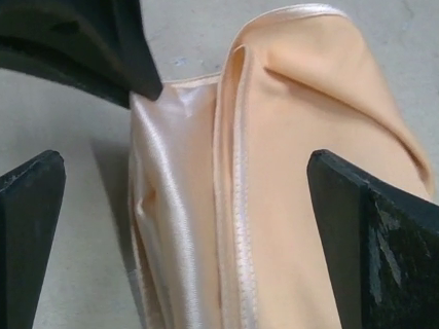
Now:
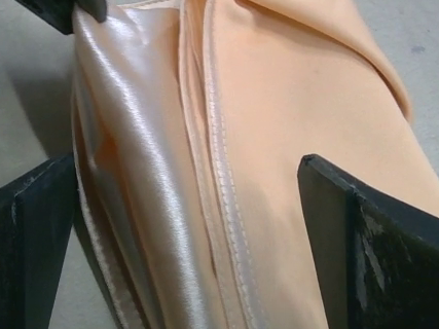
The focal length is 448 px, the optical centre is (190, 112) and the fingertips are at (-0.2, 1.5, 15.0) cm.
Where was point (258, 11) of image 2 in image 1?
[292, 83]
